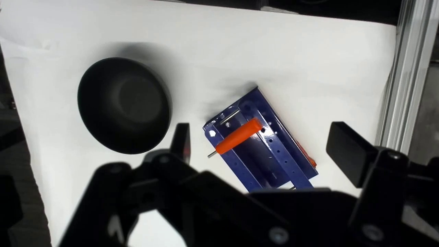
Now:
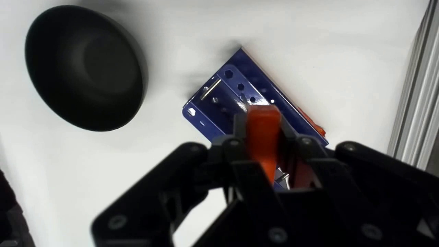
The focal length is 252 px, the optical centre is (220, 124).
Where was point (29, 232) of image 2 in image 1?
[51, 244]
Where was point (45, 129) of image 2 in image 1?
[78, 151]
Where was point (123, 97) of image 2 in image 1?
[150, 127]
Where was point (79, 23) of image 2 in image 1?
[120, 68]
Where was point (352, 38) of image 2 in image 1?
[339, 90]
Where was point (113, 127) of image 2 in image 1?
[141, 153]
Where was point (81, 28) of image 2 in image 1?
[121, 72]
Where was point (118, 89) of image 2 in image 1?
[146, 121]
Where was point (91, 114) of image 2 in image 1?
[123, 141]
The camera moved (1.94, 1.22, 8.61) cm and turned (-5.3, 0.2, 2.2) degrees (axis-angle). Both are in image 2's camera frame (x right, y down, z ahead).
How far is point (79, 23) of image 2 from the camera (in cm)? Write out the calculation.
Same point in image 1: (120, 68)
Lens distortion: small
With the camera's turn undone = (120, 68) rotated by (5.3, -0.2, -2.2) degrees = (114, 47)
Disparity in x = 114 - 79 = 35 px
Pixels from centre = 114 - 220 = -106 px
Depth = (focal length * move right - pixels from centre * move ahead) / disparity = (252 * 1.94 - (-106) * 8.61) / 35 = (488.88 - (-912.66)) / 35 = 1401.54 / 35 = 40.0 cm
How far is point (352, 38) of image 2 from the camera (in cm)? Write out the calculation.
Same point in image 1: (339, 90)
Lens distortion: small
With the camera's turn undone = (339, 90) rotated by (5.3, -0.2, -2.2) degrees = (338, 61)
Disparity in y = 61 - 38 = 23 px
Pixels from centre = 61 - 124 = -63 px
Depth = (focal length * move down - pixels from centre * move ahead) / disparity = (252 * 1.22 - (-63) * 8.61) / 23 = (307.44 - (-542.43)) / 23 = 849.87 / 23 = 37.0 cm
